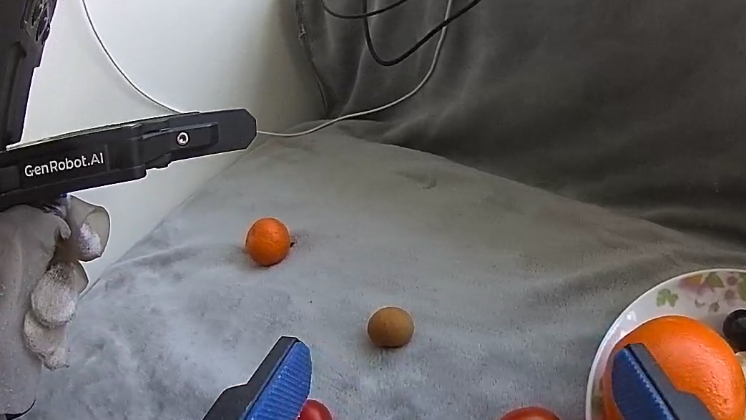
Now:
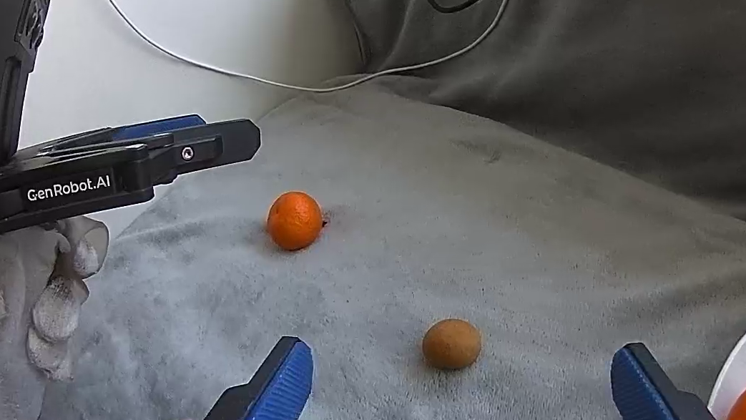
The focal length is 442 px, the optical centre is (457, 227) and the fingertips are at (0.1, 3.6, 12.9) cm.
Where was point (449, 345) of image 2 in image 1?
[388, 327]
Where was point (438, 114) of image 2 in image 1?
[387, 151]
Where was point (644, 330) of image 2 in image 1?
[549, 312]
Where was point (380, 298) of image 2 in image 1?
[335, 297]
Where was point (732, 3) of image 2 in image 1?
[618, 35]
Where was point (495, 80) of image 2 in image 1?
[434, 119]
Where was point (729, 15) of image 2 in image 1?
[616, 46]
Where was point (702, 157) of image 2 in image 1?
[609, 170]
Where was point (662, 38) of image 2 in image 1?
[564, 71]
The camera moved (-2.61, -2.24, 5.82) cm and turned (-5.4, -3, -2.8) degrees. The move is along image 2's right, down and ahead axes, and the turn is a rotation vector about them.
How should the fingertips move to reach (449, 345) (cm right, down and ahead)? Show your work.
In image 1: (388, 327)
Lens distortion: small
With the camera's turn undone = (388, 327) rotated by (5.4, 3, 2.8) degrees = (409, 281)
Parallax in y = 281 - 345 = -64 px
Pixels from centre = 281 - 227 = 54 px
Depth = (focal length × move down - pixels from centre × move ahead) / parallax = (442 × (-2.24) - 54 × 5.82) / (-64) = (-990.08 - 314.28) / (-64) = -1304.36 / (-64) = 20.4 cm
Right of the camera = (x - centre x) × depth / focal length = (449 - 457) × 20.4 / 442 = -0.4 cm
Down from the camera = (y - centre y) × depth / focal length = (345 - 227) × 20.4 / 442 = 5.4 cm
From the fingertips = (right, down, depth) - fingertips = (-0.4, 5.4, 20.4) - (0.1, 3.6, 12.9) = (-0.5, 1.8, 7.5) cm
Between the fingers? no
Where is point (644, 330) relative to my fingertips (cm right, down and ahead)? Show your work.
In image 1: (549, 312)
Lens distortion: too large to triangulate
Depth by eye ≈ 20.5 cm
Right of the camera ≈ 9.5 cm
Down from the camera ≈ 5.2 cm
From the fingertips = (right, down, depth) - fingertips = (9.5, 5.2, 20.5) - (0.1, 3.6, 12.9) = (9.4, 1.6, 7.6) cm
Between the fingers? no
